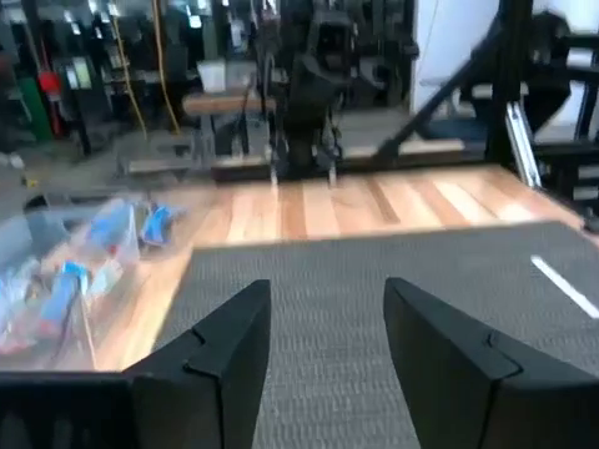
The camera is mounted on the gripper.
Between the surface at 574,190 and the surface at 170,263, the distance is 68.8cm.
The distance between the lens and the surface at 306,20 is 57.7cm.
The surface at 342,348 appears at a camera distance of 34.8cm.
